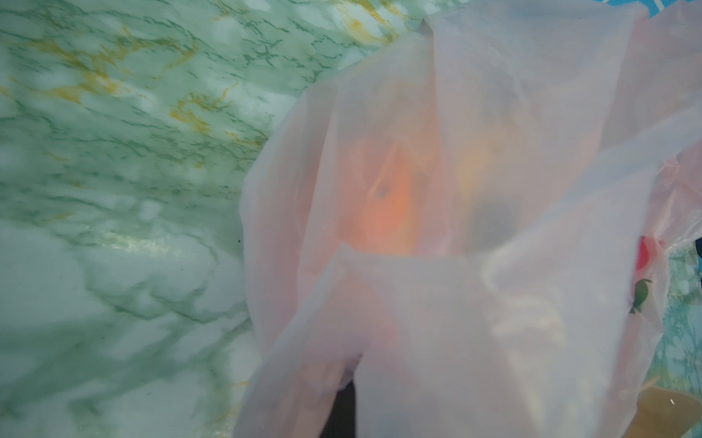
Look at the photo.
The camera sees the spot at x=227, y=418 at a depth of 12.4 centimeters.
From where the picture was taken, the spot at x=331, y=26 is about 16.2 centimeters away.
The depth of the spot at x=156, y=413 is 11.4 centimeters.
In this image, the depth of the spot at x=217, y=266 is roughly 12.6 centimeters.
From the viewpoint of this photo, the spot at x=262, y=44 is 14.3 centimeters away.
